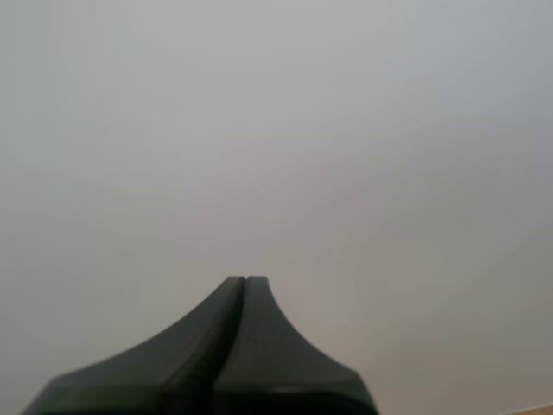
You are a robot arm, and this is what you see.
Is the separation between the surface at (188, 60) and the camera under 10 cm? Yes or no? -> No.
I'd like the distance from the camera to the surface at (361, 61). I need it in centimeters. Roughly is fine. Number only. -> 35
How far does the surface at (337, 131) lie from the point of view of this shot? I need it in centimeters. Roughly is fine. Number only. -> 37
For the log: distance between the surface at (257, 191) and the surface at (211, 245)? I need it in centimeters. Roughly is fine. Number only. -> 9
I need the actual distance from the surface at (337, 131) to the surface at (361, 61), not the on-screen one. I need it in centimeters. Roughly is fine. Number only. -> 8
Work out how far the surface at (149, 330) is from the camera's viewpoint. I need it in centimeters. Roughly is fine. Number only. -> 45
